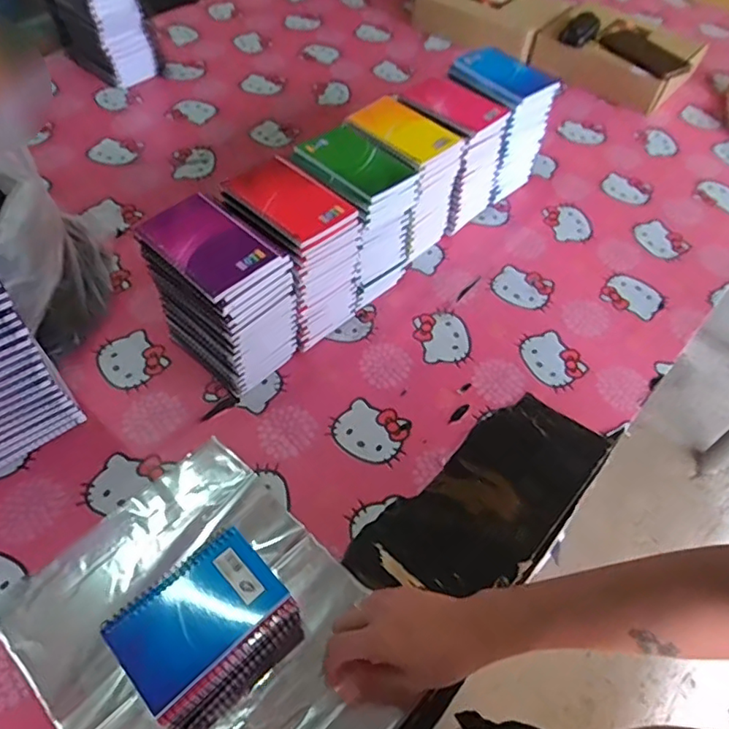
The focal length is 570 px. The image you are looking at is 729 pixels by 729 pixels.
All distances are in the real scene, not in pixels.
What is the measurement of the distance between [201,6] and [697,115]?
1.113 meters

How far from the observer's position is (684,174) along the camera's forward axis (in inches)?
40.26

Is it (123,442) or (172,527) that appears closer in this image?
(172,527)

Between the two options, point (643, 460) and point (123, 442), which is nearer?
point (123, 442)

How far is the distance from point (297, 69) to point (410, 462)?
899mm

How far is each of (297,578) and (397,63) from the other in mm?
1056

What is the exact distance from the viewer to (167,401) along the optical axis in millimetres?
660

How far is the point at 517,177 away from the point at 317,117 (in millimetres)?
392

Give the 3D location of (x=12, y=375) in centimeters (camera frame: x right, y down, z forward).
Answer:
(-33.4, 1.1, 54.3)

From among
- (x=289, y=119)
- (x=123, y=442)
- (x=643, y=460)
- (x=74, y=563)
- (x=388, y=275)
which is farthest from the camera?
(x=643, y=460)

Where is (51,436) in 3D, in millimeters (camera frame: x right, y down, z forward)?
(-335, 77, 612)

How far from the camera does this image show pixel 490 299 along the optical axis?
31.26 inches

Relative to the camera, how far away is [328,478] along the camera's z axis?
24.28 inches

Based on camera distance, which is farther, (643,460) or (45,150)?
(643,460)

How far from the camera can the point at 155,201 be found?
0.877 metres

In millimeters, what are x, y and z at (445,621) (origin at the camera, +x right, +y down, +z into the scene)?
(65, 204, 454)

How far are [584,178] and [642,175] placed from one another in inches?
4.39

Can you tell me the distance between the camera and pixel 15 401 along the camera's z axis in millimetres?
563

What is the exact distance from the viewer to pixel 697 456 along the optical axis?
5.975ft

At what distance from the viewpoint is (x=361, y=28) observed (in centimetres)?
127.4

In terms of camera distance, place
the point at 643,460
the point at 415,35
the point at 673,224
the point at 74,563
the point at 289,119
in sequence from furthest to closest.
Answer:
1. the point at 643,460
2. the point at 415,35
3. the point at 289,119
4. the point at 673,224
5. the point at 74,563

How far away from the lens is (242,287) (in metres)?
0.547

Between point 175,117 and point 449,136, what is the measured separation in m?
0.565
